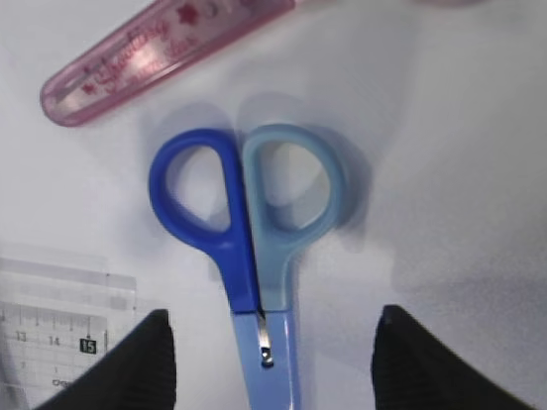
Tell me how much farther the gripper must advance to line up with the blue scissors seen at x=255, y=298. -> about 0.021 m
